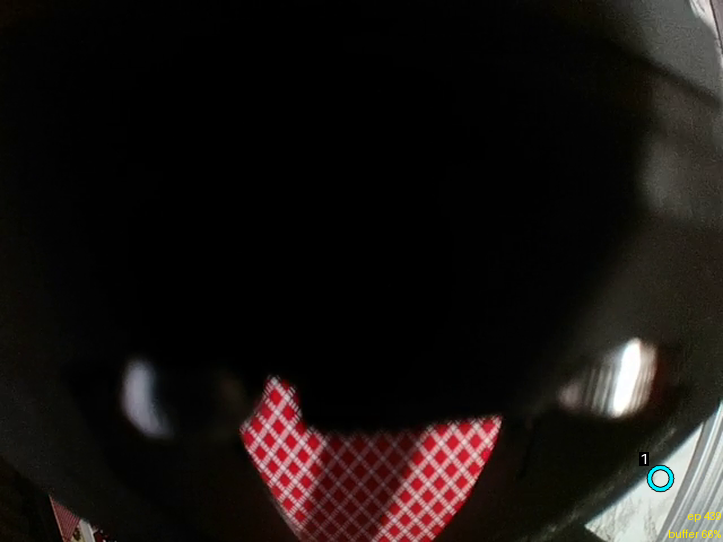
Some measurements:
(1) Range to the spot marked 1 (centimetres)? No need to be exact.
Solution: 22
